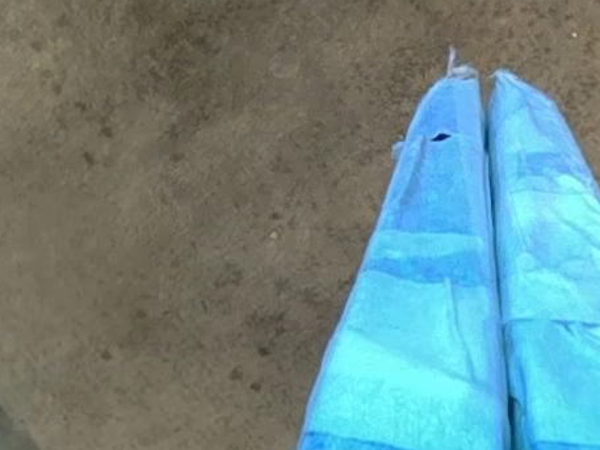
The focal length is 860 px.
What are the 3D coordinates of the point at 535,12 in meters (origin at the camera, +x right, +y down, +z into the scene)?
(0.129, -0.116, 0.448)

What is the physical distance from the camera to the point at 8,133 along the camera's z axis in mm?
515

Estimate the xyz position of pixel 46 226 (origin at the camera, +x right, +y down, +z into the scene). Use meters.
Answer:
(-0.150, -0.001, 0.535)

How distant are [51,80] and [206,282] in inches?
5.88

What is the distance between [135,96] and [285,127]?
0.286 feet

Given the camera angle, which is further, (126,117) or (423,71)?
(126,117)

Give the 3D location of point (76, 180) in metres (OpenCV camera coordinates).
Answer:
(-0.130, -0.028, 0.521)

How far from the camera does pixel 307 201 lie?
1.665ft

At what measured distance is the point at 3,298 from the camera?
21.97 inches

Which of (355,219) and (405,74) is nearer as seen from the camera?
(405,74)

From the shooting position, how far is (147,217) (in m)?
0.524

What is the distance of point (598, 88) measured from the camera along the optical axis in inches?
18.07

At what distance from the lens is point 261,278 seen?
53.0cm

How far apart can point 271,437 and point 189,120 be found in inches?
8.50

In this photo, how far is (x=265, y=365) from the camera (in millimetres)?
552

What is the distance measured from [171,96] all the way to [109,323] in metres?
0.154

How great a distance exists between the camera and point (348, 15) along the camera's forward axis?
18.21 inches

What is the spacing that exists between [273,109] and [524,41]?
5.78 inches

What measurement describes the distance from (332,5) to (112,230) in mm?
191

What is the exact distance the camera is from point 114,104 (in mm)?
500
